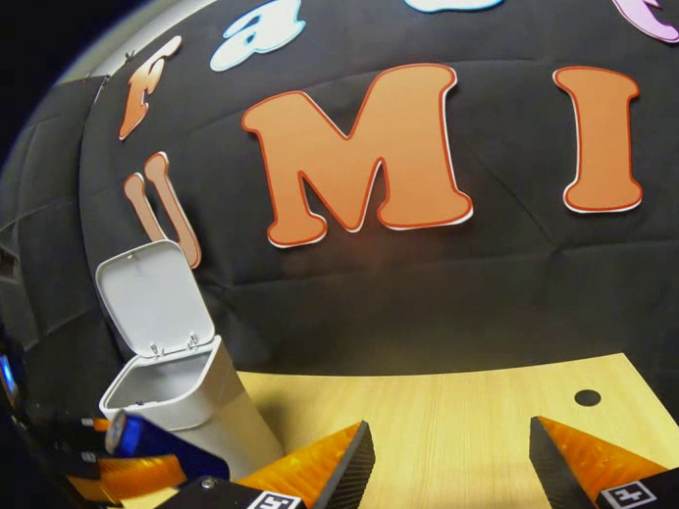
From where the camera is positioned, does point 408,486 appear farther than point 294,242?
No

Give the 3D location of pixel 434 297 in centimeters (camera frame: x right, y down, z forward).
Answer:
(16.8, 8.7, 54.1)

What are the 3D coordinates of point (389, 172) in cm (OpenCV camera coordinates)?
(7.1, -14.8, 48.1)

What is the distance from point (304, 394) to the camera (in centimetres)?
67.5

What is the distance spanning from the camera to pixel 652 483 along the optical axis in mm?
30

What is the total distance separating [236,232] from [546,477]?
0.635 metres

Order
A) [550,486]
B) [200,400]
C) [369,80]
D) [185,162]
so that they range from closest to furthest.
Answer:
1. [550,486]
2. [200,400]
3. [369,80]
4. [185,162]

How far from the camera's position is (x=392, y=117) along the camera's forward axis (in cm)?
44.8

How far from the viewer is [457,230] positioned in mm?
483

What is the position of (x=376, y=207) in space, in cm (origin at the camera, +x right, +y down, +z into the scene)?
(5.7, -8.7, 51.0)

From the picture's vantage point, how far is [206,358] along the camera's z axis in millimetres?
482

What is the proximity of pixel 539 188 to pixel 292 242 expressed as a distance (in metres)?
0.435

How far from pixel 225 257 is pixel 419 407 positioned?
531 millimetres

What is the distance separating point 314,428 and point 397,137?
2.047 ft

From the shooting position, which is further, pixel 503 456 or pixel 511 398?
pixel 511 398

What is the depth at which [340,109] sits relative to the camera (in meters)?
0.470

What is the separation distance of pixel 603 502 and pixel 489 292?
50.9 centimetres

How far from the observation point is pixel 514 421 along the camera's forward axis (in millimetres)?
424

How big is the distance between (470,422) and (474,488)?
16.0 centimetres

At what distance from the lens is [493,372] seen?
0.570 m

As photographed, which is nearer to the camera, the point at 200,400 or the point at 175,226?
the point at 200,400

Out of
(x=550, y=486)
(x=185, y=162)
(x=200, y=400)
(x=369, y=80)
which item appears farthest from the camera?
(x=185, y=162)

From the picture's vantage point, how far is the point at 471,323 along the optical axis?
0.537m
